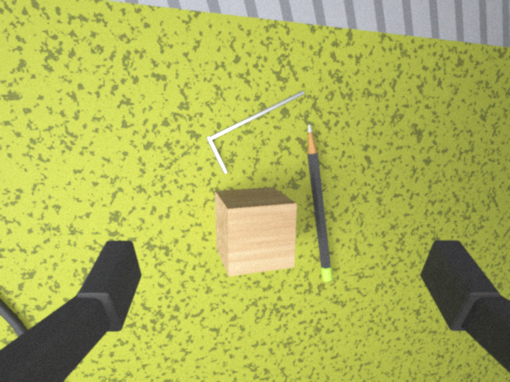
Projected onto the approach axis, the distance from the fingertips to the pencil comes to 4.3 inches.
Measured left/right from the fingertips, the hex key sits 0.6 inches to the left.
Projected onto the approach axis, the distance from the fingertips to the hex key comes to 4.7 inches.
